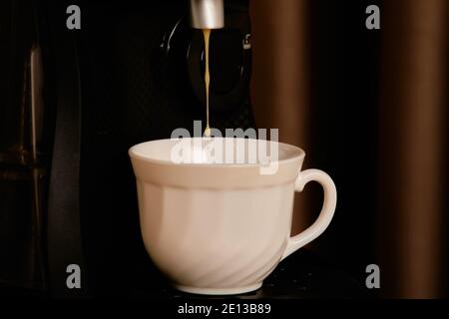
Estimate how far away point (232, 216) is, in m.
0.63
